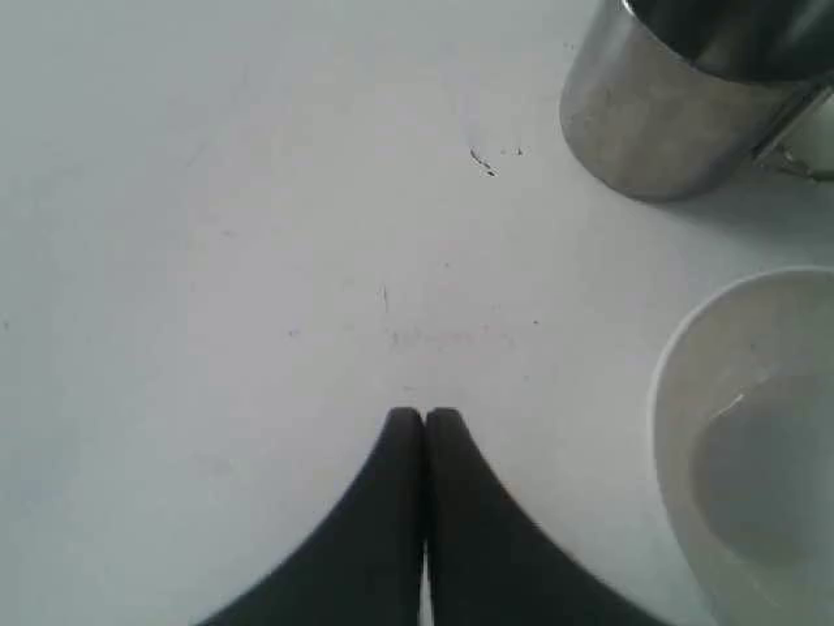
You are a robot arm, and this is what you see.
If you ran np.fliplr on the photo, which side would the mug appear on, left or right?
Left.
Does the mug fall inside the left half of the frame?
No.
